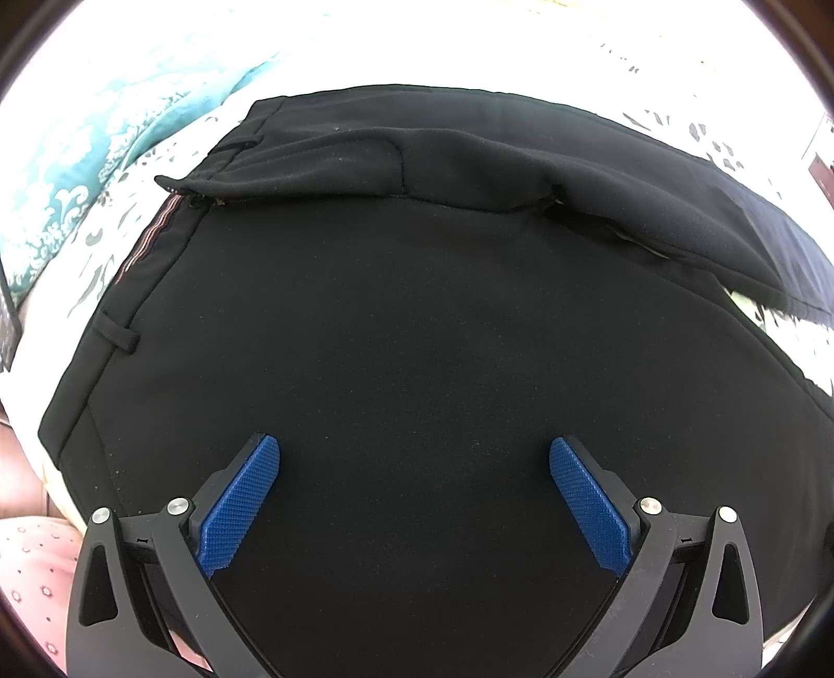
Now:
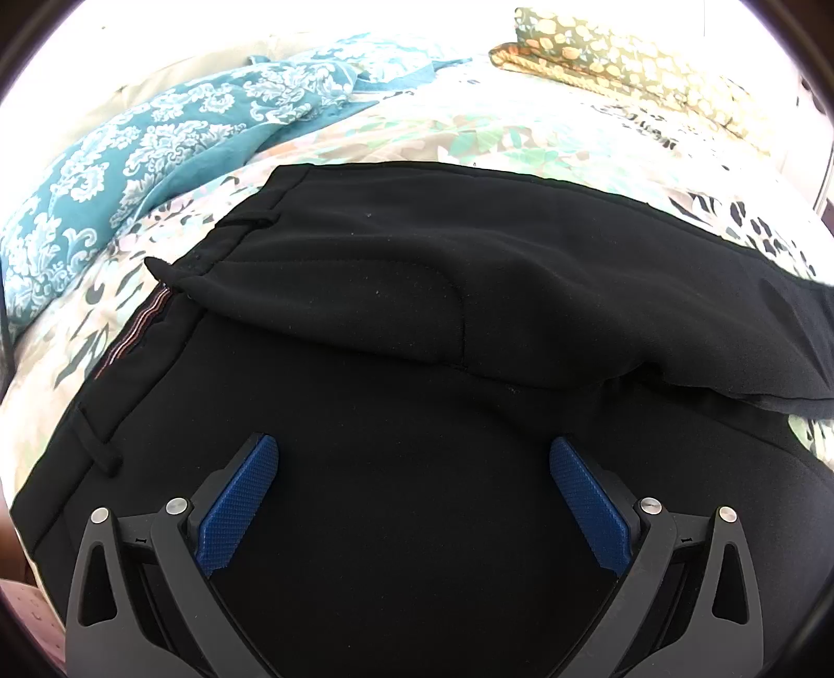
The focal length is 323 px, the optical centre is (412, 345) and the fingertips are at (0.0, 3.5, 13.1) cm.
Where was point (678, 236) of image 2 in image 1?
[619, 138]
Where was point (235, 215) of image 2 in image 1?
[225, 143]
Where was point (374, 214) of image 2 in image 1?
[341, 127]
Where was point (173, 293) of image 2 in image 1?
[178, 207]
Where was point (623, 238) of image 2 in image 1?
[558, 135]
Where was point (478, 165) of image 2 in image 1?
[435, 84]
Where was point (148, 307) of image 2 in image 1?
[154, 225]
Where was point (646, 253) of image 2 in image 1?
[580, 146]
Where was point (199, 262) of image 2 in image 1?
[200, 177]
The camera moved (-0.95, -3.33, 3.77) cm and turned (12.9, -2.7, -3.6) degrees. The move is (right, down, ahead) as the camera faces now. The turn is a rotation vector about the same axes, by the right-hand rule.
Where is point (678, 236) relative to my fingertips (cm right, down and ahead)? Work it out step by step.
Match in image 1: (619, 138)
Lens distortion: too large to triangulate
Depth by eye ~ 16.8 cm
Right of the camera ~ 19.7 cm
Down from the camera ~ -8.0 cm
From the fingertips = (right, down, depth) - fingertips = (19.7, -8.0, 16.8) - (0.0, 3.5, 13.1) = (19.7, -11.5, 3.7) cm
Between the fingers? no
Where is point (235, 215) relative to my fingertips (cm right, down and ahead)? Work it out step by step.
Match in image 1: (225, 143)
Lens distortion: too large to triangulate
Depth by eye ~ 18.1 cm
Right of the camera ~ -11.9 cm
Down from the camera ~ -8.7 cm
From the fingertips = (right, down, depth) - fingertips = (-11.9, -8.7, 18.1) - (0.0, 3.5, 13.1) = (-11.9, -12.2, 5.0) cm
Between the fingers? no
